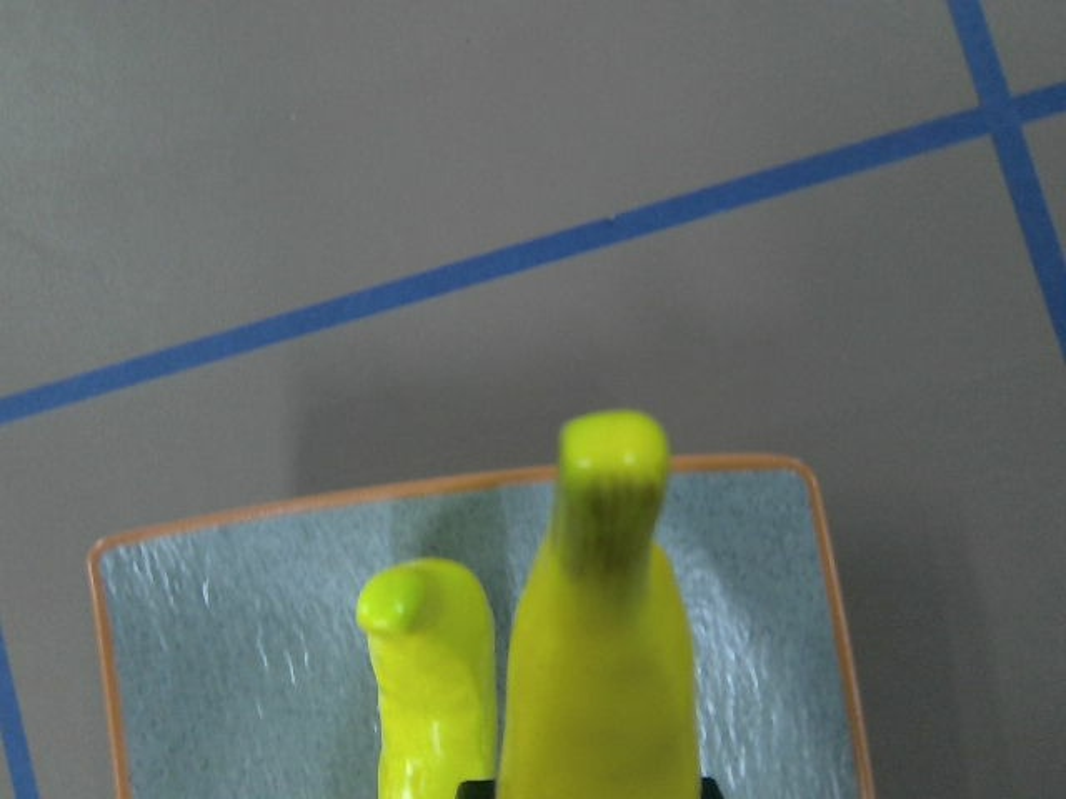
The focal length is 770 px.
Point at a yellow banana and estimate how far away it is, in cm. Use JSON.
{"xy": [423, 615], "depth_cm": 17.0}
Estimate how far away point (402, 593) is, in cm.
16.4
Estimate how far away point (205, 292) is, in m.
0.293
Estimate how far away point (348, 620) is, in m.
0.228
